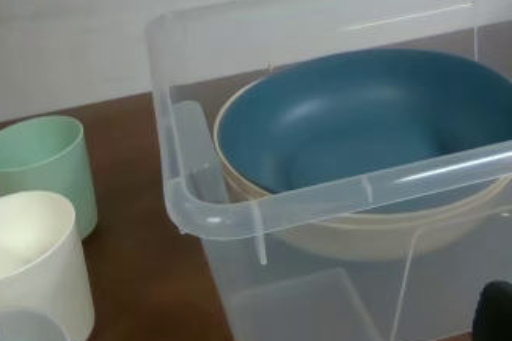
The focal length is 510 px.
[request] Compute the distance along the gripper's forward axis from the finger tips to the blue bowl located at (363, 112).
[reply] 12.8 inches or so.
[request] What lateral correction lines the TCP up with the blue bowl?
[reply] Should be 4.2 inches to the right.
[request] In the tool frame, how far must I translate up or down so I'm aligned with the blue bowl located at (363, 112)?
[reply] Go 4.0 inches down.
